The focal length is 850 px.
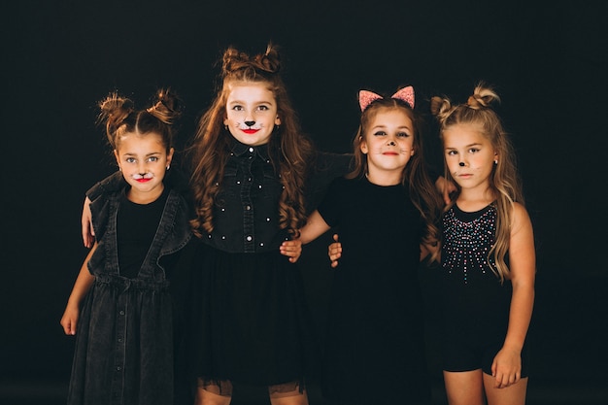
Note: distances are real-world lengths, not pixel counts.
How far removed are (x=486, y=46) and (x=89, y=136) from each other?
1.92 metres

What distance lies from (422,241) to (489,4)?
1.36m

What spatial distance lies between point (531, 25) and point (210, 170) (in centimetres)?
172

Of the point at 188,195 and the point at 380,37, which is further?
the point at 380,37

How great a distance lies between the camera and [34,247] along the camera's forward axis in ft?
13.6

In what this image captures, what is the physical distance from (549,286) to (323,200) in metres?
1.38

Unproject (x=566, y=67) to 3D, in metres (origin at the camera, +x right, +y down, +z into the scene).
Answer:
(1.21, -0.62, 3.92)

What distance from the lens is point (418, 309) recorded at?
10.3ft

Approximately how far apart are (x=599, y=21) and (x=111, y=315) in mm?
2528

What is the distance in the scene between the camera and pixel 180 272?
13.3 feet

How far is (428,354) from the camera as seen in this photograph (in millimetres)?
4121

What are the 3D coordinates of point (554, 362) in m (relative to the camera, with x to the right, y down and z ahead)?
(1.19, 0.76, 4.03)

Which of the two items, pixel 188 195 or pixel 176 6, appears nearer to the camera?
pixel 188 195

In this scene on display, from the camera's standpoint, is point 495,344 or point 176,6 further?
point 176,6

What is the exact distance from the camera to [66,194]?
411 centimetres

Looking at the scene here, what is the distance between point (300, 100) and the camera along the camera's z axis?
13.1ft

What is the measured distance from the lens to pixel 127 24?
400 cm

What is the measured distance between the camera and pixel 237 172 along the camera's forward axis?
3.19 meters

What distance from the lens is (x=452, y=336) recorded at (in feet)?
9.89

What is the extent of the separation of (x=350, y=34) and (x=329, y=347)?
5.11ft

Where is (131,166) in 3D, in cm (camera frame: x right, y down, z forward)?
(-63, -13, 309)
